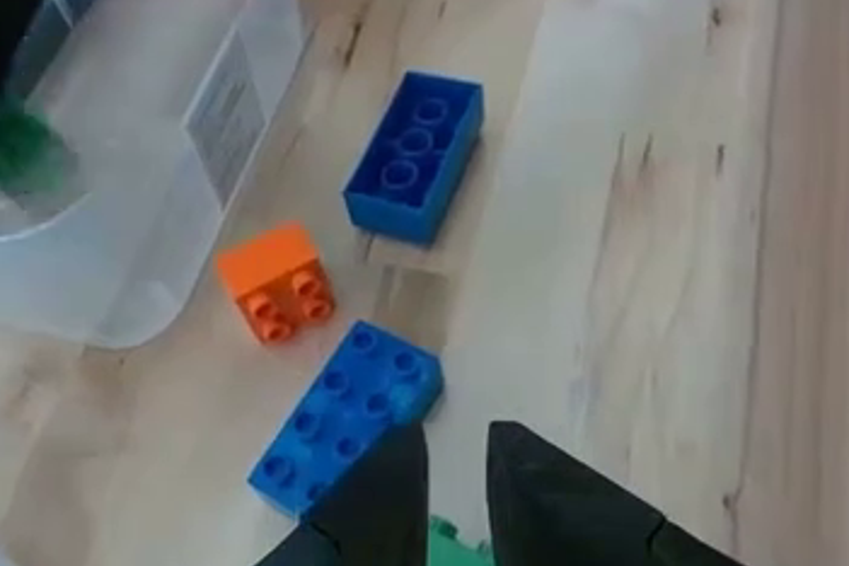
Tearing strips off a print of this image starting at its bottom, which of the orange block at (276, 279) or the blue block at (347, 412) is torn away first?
the blue block
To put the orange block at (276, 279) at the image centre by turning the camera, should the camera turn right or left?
left
